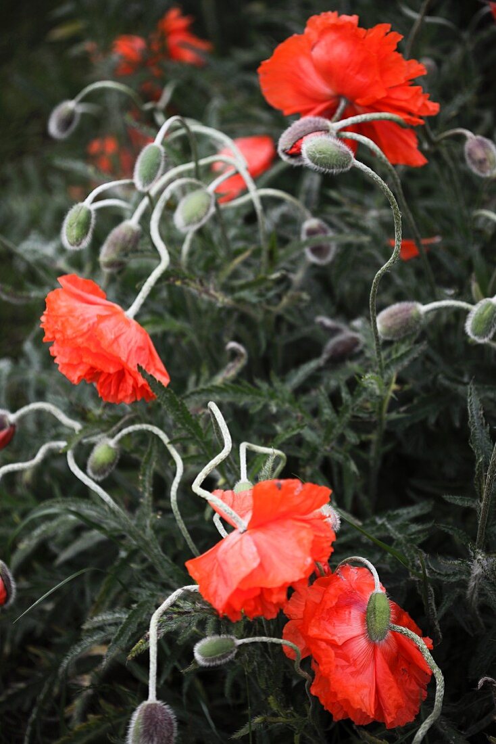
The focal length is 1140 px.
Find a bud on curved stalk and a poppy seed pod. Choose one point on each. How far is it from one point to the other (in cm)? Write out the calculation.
Bud on curved stalk: at (77, 227), depth ~ 61.3 cm
Poppy seed pod: at (326, 154), depth ~ 54.2 cm
Difference across the image ~ 13.1 cm
Depth difference = 61.3 - 54.2 = 7.1 cm
Distance = sqrt(difference across the image**2 + depth difference**2) = sqrt(13.1**2 + 7.1**2) = 14.9 cm
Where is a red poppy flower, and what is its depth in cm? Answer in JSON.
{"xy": [352, 80], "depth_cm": 58.9}
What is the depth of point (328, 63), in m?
0.586
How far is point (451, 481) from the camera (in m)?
0.687
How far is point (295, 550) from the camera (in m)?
0.475
